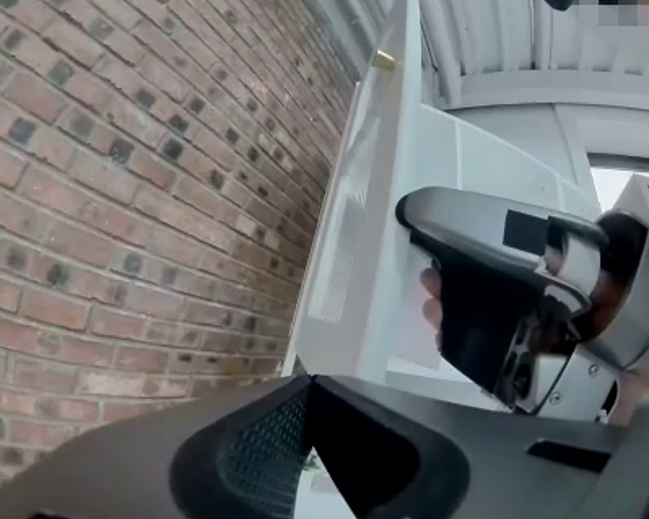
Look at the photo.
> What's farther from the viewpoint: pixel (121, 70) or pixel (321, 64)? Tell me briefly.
Pixel (321, 64) is deeper.
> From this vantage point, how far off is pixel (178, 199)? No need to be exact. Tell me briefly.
Roughly 44 cm from the viewpoint.
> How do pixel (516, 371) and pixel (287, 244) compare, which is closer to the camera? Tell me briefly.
Pixel (516, 371) is nearer the lens.
